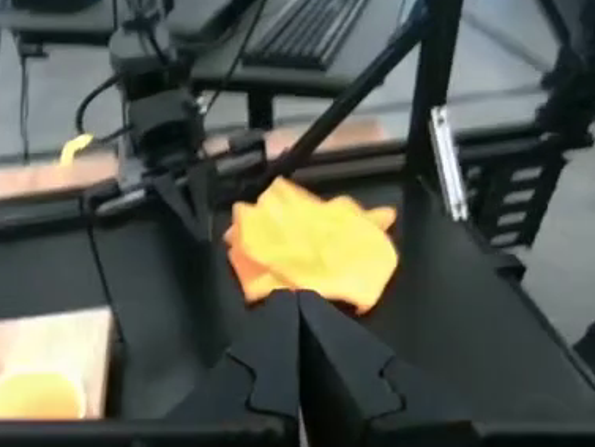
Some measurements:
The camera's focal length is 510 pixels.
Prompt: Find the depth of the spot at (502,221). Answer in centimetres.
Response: 90.8 cm

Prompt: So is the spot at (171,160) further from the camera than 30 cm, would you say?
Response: Yep

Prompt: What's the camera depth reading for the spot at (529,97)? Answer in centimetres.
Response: 274.0 cm

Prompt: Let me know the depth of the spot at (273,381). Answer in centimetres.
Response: 6.9 cm

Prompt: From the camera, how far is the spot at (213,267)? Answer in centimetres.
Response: 62.9 cm

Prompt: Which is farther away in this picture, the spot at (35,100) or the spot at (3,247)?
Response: The spot at (35,100)

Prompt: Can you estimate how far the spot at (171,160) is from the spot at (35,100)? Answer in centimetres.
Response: 321.8 cm

